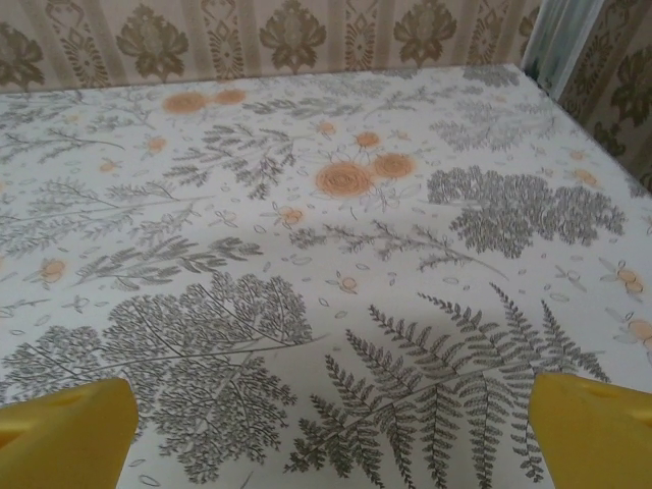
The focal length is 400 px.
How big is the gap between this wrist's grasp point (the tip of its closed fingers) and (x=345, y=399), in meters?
0.10

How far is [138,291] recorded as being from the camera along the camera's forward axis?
0.733 feet

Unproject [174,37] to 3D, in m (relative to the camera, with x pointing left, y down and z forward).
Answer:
(0.156, -0.209, 0.398)

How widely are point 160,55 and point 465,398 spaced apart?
42.2 cm

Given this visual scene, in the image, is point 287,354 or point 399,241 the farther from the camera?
point 399,241

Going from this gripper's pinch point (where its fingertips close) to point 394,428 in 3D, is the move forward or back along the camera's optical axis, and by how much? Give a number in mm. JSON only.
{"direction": "forward", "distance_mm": 82}

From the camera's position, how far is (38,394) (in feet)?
0.60

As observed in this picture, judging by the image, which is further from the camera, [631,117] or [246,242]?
[631,117]

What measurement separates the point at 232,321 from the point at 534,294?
0.17 meters

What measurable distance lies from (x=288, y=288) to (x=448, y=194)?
0.443ft

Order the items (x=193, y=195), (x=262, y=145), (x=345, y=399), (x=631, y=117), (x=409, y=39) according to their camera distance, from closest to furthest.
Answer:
(x=345, y=399) → (x=193, y=195) → (x=262, y=145) → (x=631, y=117) → (x=409, y=39)

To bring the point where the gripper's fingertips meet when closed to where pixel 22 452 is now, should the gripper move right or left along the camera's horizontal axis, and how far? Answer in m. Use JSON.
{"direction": "left", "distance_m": 0.049}

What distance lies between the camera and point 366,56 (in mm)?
438

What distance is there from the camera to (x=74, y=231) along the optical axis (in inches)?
10.03

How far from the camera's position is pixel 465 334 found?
0.21 m

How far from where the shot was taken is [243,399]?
0.600ft

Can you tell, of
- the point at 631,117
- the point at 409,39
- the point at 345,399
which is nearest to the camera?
the point at 345,399

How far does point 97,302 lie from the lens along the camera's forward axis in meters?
0.22

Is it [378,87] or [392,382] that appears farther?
[378,87]

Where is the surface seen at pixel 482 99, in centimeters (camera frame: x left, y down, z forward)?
(-14.4, -13.6, 37.2)

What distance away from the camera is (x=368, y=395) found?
0.18 metres

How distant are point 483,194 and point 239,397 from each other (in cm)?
20.9

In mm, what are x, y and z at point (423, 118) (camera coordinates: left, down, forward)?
(-83, -110, 348)

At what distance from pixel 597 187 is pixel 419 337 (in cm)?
19.1

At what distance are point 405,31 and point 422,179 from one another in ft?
0.74

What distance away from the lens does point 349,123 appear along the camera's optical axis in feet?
1.12

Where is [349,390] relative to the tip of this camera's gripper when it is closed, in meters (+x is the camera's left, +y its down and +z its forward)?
(-0.009, 0.033, 0.093)
